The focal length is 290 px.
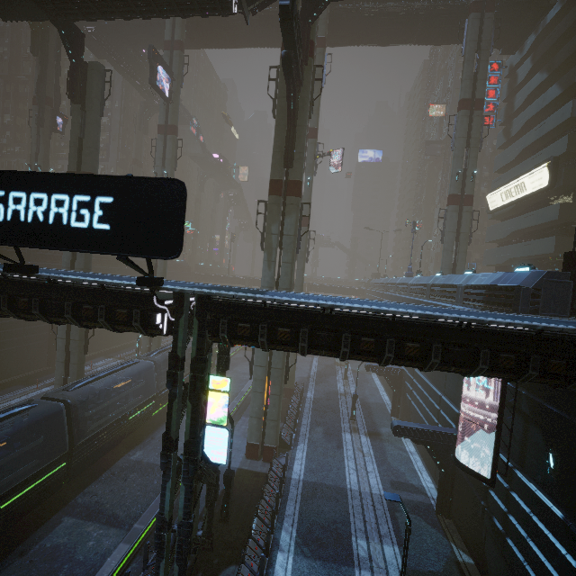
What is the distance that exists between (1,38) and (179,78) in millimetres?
54396

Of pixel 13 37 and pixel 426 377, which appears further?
pixel 13 37

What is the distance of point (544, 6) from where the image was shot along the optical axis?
27375mm

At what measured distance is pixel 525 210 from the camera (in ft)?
106

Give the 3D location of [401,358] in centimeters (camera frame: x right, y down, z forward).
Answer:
(370, 230, 937)

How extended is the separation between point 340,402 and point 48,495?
78.8 ft

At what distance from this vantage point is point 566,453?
376 inches

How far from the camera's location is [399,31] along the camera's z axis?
105ft

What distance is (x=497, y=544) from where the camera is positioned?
12500mm

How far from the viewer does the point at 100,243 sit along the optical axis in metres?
7.53

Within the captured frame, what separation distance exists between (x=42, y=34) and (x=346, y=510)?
54.1 m

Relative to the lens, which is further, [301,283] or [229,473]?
[301,283]

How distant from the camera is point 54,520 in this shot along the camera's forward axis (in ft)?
49.8

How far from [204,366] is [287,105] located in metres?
16.4

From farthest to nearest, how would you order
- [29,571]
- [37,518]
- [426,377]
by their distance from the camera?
[426,377], [37,518], [29,571]

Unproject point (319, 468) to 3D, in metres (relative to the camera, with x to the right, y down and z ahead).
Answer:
(2.12, 12.32, 19.66)

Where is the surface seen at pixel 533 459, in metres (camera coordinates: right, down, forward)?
(9.31, 6.51, 10.94)

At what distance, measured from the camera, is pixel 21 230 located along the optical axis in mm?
7848

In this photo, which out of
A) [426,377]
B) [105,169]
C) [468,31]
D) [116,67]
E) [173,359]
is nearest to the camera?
[173,359]

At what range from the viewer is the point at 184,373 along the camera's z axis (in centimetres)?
2869

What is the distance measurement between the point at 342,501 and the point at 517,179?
1376 inches

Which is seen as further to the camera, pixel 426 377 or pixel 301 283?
pixel 301 283

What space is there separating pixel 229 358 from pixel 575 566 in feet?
43.0
